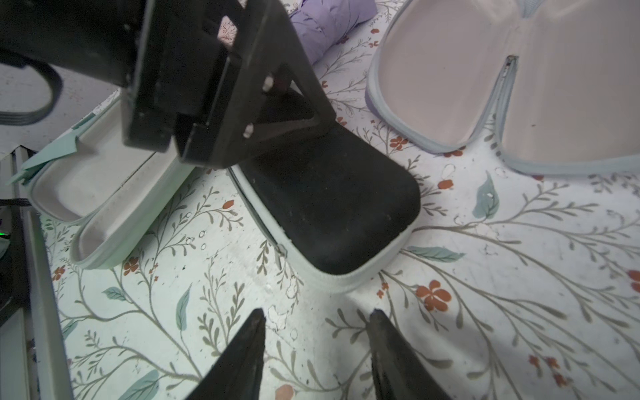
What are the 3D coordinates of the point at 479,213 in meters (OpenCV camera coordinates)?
(0.097, 0.010, 0.133)

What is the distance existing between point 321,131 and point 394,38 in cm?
8.4

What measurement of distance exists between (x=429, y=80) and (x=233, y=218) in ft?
0.609

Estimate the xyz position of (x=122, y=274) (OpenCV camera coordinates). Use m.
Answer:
(-0.168, 0.063, 0.192)

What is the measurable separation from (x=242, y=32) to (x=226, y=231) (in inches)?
5.41

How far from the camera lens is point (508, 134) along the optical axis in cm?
14.6

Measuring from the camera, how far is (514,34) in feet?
0.601

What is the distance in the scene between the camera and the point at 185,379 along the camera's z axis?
13.5 cm

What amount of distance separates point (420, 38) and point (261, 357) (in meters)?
0.214

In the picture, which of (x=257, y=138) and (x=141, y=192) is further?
(x=141, y=192)

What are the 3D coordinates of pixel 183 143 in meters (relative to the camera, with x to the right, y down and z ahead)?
(-0.057, -0.021, 0.096)

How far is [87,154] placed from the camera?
258mm

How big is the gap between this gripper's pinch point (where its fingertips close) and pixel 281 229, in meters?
0.045

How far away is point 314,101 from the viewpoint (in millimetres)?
121

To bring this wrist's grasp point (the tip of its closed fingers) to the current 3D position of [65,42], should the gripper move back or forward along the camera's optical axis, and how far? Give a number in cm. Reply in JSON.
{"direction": "back", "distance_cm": 2.0}

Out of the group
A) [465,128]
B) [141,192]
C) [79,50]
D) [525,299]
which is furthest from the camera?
[141,192]

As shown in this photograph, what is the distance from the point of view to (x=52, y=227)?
26.0cm

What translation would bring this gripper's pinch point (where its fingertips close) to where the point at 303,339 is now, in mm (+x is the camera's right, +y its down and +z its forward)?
(-8, 26, 32)

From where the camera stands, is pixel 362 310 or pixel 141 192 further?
pixel 141 192

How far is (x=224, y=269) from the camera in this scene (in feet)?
0.541

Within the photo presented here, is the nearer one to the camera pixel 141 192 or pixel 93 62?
pixel 93 62

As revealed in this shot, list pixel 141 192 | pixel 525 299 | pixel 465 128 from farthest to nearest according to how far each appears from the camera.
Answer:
pixel 141 192, pixel 465 128, pixel 525 299

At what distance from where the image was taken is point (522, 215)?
0.126 m

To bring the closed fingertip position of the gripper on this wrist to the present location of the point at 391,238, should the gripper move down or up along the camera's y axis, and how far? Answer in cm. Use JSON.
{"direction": "up", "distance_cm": 3.1}

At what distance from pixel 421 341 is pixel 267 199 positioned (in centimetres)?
10.4

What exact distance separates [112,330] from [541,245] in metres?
0.285

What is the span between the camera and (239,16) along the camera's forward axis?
91mm
